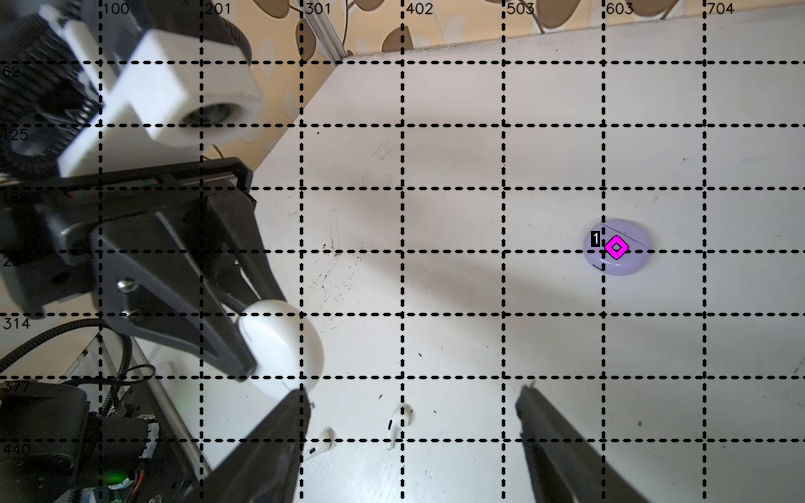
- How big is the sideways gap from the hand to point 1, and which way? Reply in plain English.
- 178 millimetres right or so.
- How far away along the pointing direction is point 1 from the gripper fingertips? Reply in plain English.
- Estimated 153 millimetres.
